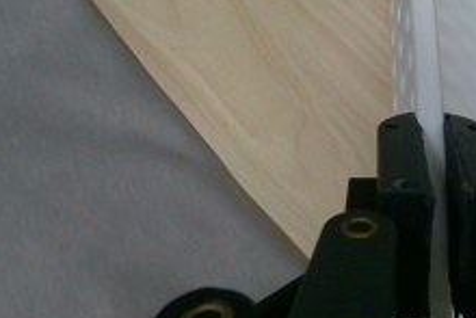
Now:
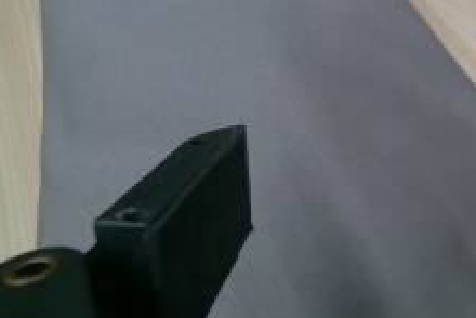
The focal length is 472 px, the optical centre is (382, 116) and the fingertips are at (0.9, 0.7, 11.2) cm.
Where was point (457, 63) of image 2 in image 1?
[150, 77]
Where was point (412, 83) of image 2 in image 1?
[86, 109]
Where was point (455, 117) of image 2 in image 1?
[131, 133]
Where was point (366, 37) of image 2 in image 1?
[41, 73]
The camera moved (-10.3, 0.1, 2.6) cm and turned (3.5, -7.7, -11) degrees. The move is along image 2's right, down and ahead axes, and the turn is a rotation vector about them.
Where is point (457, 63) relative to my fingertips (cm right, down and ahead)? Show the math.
In image 1: (150, 77)
Lens distortion: small
Without the rotation = (150, 77) rotated by (-3.5, 7.7, 11) degrees = (233, 72)
Parallax in x = 233 - 457 = -224 px
Pixels from centre = 233 - 382 = -149 px
Depth = (focal length * move right - pixels from centre * move ahead) / parallax = (472 * (-10.3) - (-149) * 2.6) / (-224) = (-4861.6 - (-387.4)) / (-224) = -4474.2 / (-224) = 20.0 cm
Right of the camera = (x - centre x) * depth / focal length = (457 - 382) * 20.0 / 472 = 3.2 cm
Down from the camera = (y - centre y) * depth / focal length = (63 - 116) * 20.0 / 472 = -2.2 cm
From the fingertips = (right, down, depth) - fingertips = (3.2, -2.2, 20.0) - (0.9, 0.7, 11.2) = (2.3, -2.9, 8.8) cm
Between the fingers? no
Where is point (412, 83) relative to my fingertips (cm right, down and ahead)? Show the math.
In image 1: (86, 109)
Lens distortion: small
Without the rotation = (86, 109) rotated by (-3.5, 7.7, 11) degrees = (172, 91)
Parallax in x = 172 - 412 = -240 px
Pixels from centre = 172 - 382 = -210 px
Depth = (focal length * move right - pixels from centre * move ahead) / parallax = (472 * (-10.3) - (-210) * 2.6) / (-240) = (-4861.6 - (-546)) / (-240) = -4315.6 / (-240) = 18.0 cm
Right of the camera = (x - centre x) * depth / focal length = (412 - 382) * 18.0 / 472 = 1.1 cm
Down from the camera = (y - centre y) * depth / focal length = (83 - 116) * 18.0 / 472 = -1.3 cm
From the fingertips = (right, down, depth) - fingertips = (1.1, -1.3, 18.0) - (0.9, 0.7, 11.2) = (0.2, -2.0, 6.8) cm
Between the fingers? no
